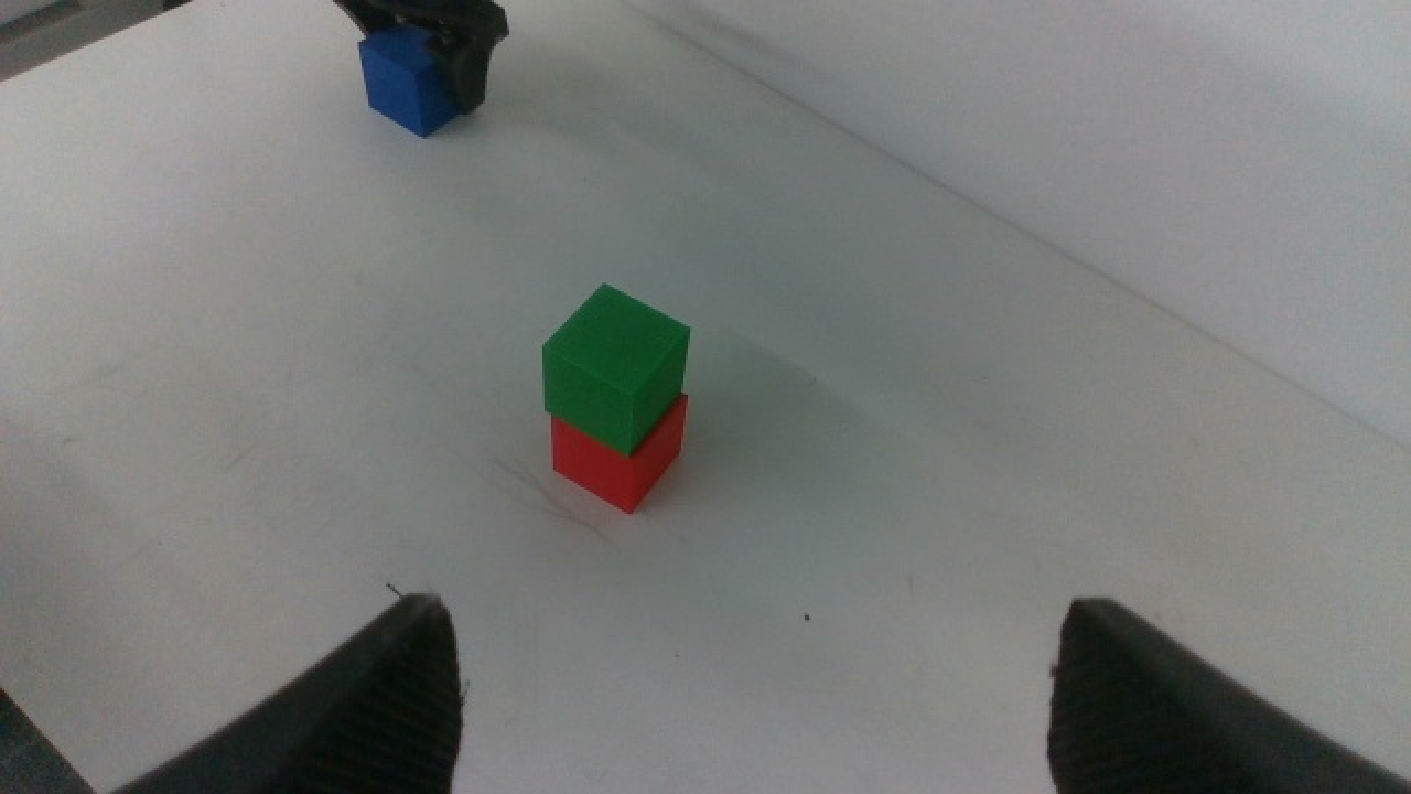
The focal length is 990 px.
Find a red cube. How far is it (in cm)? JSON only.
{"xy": [620, 475], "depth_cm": 49.4}
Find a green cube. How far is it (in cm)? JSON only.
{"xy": [614, 353], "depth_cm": 45.0}
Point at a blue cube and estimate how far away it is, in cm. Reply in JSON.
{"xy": [408, 87], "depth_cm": 64.5}
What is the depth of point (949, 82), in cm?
66.9
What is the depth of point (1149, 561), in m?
0.542
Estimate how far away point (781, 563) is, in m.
0.510
